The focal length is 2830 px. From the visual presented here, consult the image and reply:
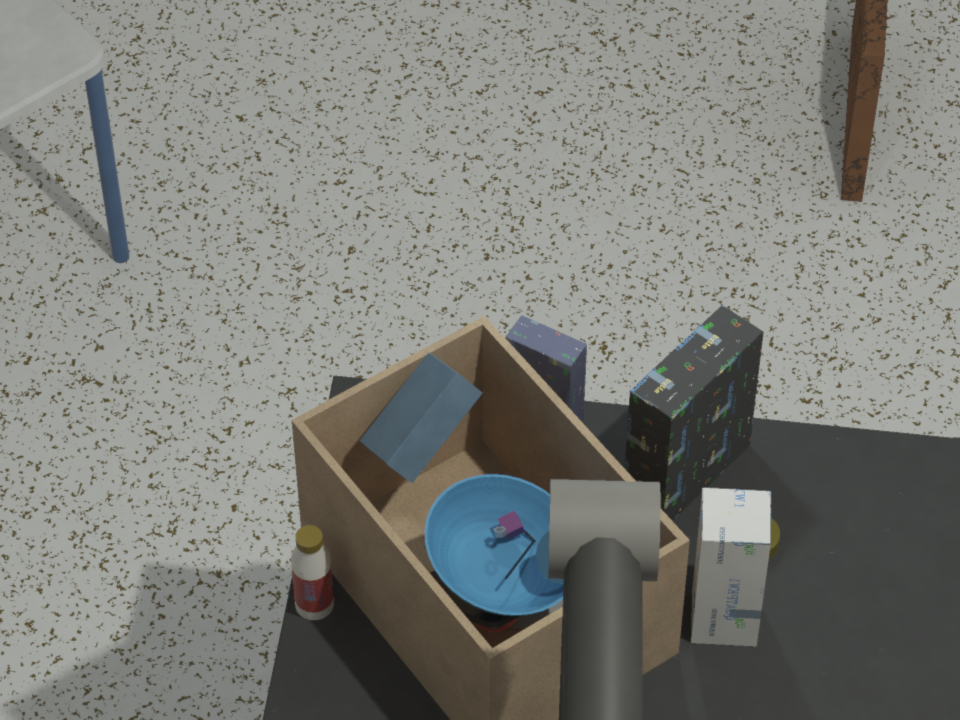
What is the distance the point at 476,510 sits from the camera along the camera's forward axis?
10.324 ft

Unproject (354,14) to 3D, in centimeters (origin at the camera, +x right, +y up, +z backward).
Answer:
(-21.8, 60.0, -490.9)

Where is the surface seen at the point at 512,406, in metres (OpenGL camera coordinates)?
(0.037, -0.053, -3.236)

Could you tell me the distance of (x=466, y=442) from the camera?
10.985ft

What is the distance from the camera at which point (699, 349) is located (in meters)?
3.181

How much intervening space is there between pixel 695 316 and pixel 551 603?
1.479 meters

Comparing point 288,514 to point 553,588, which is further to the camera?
point 288,514

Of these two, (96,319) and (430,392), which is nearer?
(430,392)

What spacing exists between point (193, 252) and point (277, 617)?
0.725 m

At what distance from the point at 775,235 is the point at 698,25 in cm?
49.4

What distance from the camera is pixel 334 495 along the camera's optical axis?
3.107 metres

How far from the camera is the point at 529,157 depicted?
4696 millimetres

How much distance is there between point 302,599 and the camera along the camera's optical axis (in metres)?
3.183

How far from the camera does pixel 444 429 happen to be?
3.123 metres

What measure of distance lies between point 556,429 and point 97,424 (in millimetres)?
1368

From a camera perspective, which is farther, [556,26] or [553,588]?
[556,26]

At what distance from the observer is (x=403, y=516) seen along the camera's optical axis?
10.817 ft
